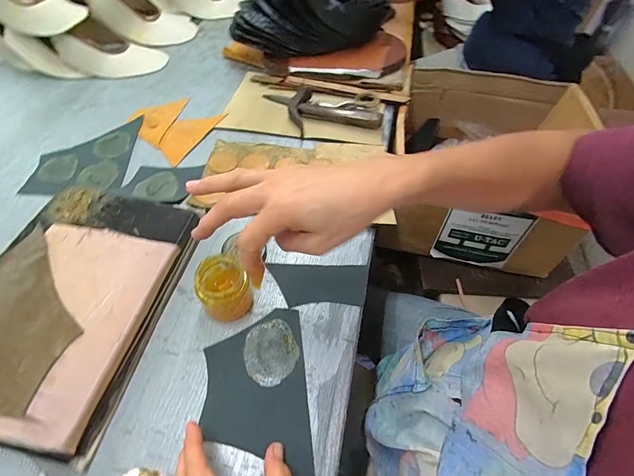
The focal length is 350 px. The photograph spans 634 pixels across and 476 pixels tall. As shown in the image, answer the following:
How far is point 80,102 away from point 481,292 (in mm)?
882

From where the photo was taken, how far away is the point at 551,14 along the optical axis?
2.829 ft

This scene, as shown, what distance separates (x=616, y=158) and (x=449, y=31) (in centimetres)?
126.8

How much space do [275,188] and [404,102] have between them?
0.476m

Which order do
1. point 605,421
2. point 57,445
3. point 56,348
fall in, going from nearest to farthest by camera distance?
point 605,421
point 57,445
point 56,348

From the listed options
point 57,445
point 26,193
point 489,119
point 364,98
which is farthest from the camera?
point 489,119

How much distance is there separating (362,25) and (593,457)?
2.639 feet

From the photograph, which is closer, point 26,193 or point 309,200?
point 309,200

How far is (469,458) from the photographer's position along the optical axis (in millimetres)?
277

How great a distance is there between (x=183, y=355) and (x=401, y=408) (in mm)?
262

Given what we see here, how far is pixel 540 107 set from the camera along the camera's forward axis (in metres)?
0.781

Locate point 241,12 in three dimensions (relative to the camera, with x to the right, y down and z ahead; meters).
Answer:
(-0.153, -0.453, 0.685)

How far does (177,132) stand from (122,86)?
0.227 m

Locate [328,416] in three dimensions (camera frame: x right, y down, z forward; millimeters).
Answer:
(12, 181, 357)

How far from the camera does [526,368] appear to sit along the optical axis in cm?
26.4

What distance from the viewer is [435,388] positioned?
388 mm

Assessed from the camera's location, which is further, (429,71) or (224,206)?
(429,71)

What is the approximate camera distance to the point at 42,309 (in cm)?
36.6

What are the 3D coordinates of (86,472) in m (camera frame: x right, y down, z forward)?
(-0.214, 0.217, 0.319)

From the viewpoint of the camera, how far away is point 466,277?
69.1 centimetres

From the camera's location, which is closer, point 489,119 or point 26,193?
point 26,193

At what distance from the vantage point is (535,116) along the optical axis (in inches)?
31.56

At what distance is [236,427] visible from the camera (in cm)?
34.7
